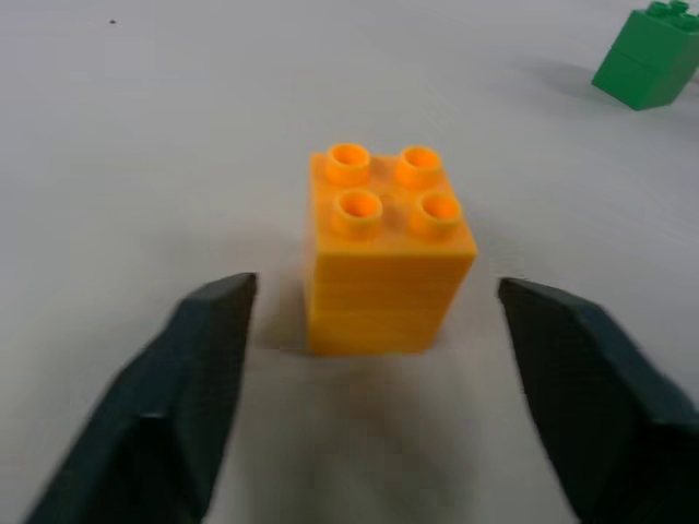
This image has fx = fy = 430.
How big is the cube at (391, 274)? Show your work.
Actual span ≈ 5.3 cm
Edge pixels: (389, 352), (395, 157)
Apparent span = √((395 − 389)² + (352 − 157)²) = 195 px
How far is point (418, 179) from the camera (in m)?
0.105
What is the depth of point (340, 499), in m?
0.095
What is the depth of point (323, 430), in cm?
10.4
